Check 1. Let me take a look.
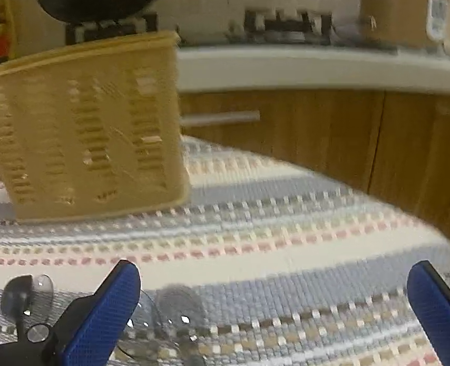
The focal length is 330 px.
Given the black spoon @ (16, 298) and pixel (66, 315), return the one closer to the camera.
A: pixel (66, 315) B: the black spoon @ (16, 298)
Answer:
A
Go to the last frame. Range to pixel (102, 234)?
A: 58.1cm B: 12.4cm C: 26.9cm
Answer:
C
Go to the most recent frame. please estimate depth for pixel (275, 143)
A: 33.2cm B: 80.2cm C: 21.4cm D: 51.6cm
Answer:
D
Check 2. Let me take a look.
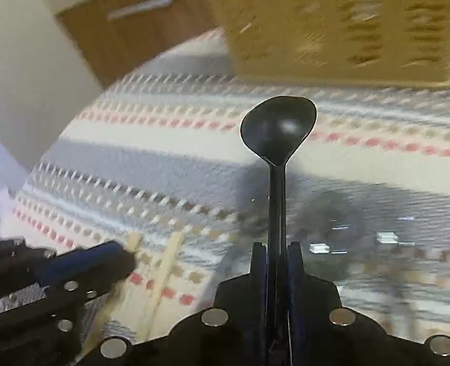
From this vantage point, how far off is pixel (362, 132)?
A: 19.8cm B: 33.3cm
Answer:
A
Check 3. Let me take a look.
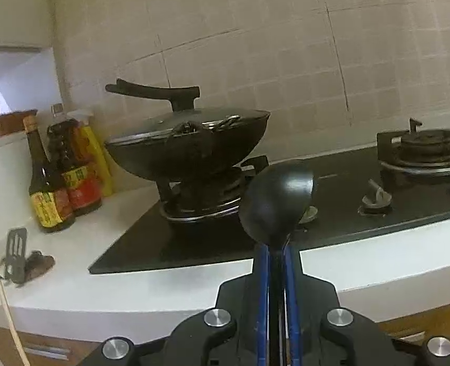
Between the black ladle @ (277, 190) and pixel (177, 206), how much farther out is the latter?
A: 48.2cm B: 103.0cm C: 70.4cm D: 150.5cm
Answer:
A
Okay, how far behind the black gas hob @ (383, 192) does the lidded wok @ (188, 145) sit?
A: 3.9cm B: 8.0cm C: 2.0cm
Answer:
B
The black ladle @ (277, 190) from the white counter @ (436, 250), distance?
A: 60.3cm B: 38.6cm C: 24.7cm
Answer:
C
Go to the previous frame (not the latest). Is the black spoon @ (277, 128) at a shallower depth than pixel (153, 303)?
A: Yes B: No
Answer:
A
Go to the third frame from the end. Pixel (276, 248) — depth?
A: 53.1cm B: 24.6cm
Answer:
B
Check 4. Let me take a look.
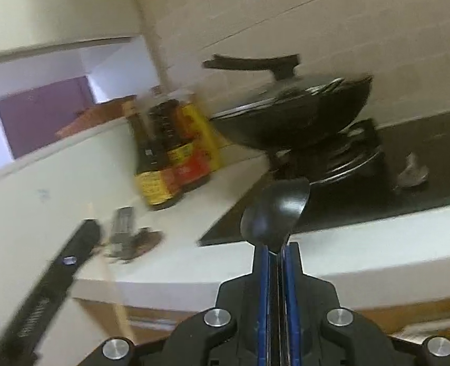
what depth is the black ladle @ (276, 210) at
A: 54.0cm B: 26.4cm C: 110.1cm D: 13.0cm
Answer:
D
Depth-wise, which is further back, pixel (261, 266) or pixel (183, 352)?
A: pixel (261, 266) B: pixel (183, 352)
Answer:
A
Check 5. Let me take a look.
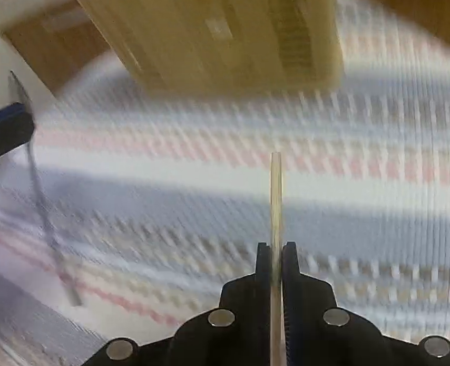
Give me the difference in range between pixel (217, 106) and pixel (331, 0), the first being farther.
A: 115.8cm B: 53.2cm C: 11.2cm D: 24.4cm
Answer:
C
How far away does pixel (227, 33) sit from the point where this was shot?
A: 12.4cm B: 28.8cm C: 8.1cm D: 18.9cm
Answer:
D
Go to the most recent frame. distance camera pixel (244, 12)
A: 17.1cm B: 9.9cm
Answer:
A
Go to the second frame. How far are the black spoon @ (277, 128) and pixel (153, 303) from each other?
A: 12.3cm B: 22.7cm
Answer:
A
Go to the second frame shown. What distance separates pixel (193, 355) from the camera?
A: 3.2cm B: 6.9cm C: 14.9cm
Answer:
B
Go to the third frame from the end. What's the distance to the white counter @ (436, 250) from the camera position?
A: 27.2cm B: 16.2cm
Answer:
A
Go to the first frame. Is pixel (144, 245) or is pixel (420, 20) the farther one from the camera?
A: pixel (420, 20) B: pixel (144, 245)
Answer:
A
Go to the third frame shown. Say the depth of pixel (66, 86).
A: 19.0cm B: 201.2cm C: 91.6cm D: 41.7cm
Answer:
C
